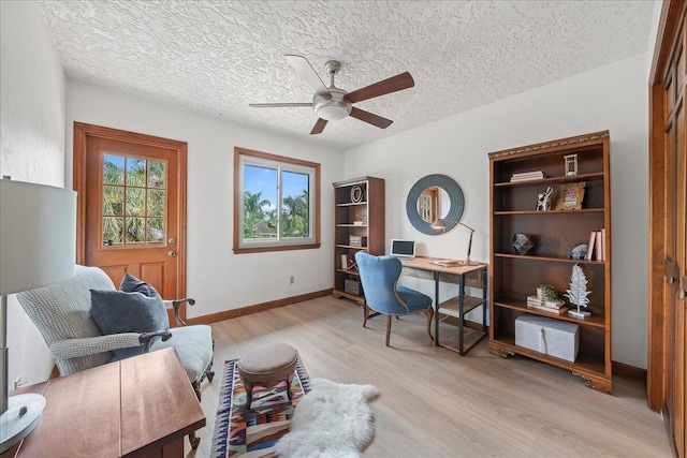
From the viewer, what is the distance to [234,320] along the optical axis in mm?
3320

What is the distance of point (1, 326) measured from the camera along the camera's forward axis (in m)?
0.83

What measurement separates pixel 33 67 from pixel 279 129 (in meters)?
2.33

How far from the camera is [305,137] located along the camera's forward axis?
400 cm

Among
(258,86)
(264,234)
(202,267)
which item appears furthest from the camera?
(264,234)

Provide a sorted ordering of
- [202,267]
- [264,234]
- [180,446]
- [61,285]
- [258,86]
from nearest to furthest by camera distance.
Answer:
[180,446] → [61,285] → [258,86] → [202,267] → [264,234]

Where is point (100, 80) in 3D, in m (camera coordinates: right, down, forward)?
(-2.23, -1.36, 2.45)

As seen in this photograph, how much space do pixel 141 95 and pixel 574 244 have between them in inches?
170

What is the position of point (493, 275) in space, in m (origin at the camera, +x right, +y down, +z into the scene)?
(1.39, 0.43, 2.49)

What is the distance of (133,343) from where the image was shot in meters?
1.40

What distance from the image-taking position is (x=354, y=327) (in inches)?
122

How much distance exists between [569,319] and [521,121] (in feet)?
6.07

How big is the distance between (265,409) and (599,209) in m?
2.72

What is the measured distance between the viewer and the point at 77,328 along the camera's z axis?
4.47ft

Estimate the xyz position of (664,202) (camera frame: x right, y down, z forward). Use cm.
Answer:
(197, -16, 164)

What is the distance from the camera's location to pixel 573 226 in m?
2.30

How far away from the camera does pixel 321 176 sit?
14.2 ft

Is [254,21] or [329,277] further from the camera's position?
[329,277]

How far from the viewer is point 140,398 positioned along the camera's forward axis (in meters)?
0.93

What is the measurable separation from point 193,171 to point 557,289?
12.8 ft

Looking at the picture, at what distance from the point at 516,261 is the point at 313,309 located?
99.1 inches

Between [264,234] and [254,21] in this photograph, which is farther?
[264,234]

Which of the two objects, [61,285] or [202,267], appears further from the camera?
[202,267]
